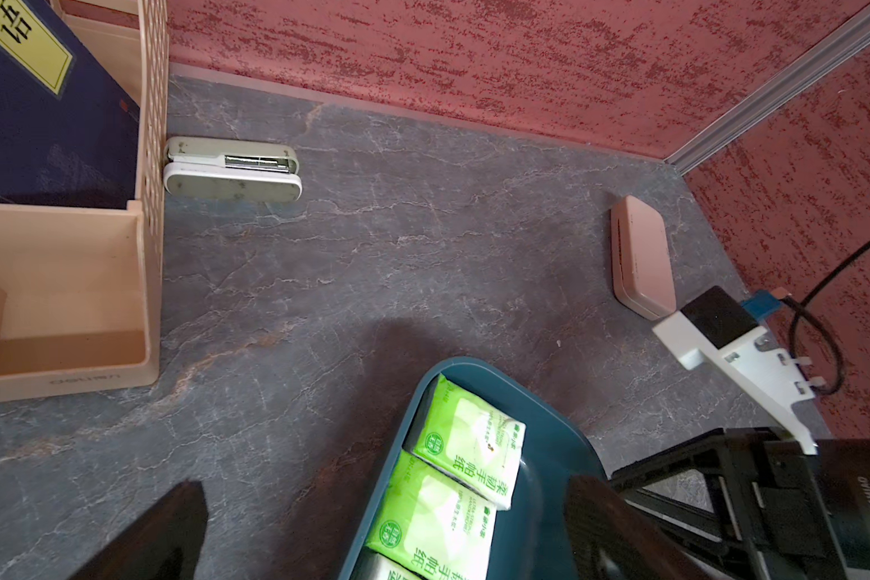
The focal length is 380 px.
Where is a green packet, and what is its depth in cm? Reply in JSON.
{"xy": [433, 527], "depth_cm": 21.9}
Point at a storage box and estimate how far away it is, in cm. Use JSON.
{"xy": [6, 300], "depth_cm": 22.6}
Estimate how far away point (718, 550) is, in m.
0.206
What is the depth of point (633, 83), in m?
0.553
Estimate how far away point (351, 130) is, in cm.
41.7
